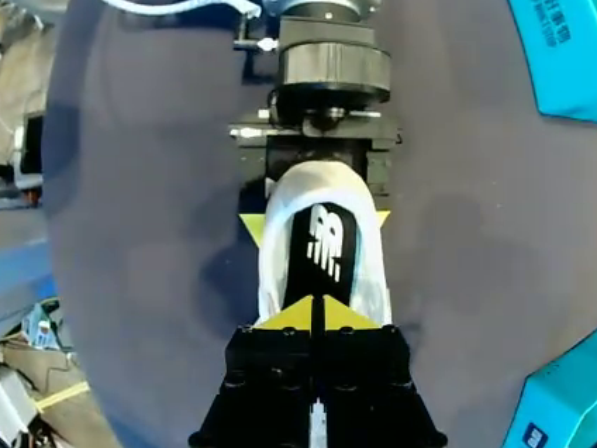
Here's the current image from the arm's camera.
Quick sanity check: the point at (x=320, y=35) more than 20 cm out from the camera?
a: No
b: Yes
a
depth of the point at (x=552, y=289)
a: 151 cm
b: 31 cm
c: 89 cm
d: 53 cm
b
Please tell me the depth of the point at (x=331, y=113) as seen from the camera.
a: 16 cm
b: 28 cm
a
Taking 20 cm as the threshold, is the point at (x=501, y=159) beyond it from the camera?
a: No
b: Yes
b
